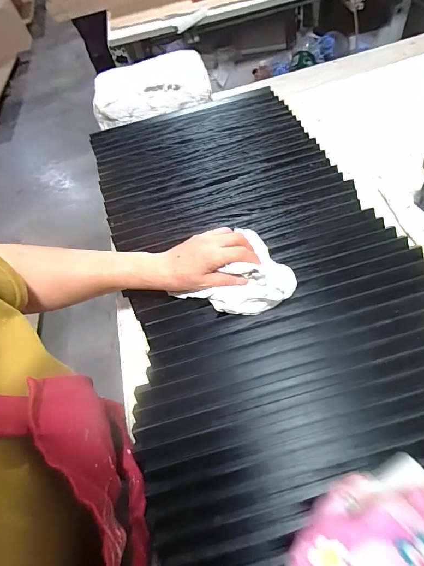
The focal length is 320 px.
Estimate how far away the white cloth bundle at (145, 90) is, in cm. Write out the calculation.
Edges: (93, 104), (207, 72)
Actual size ≈ 25.2 cm
Apparent size = sqrt((207 - 93)^2 + (104 - 72)^2) = 118 px
Depth = focal length * actual size / apparent size = 320 * 25.2 / 118 = 68.3 cm
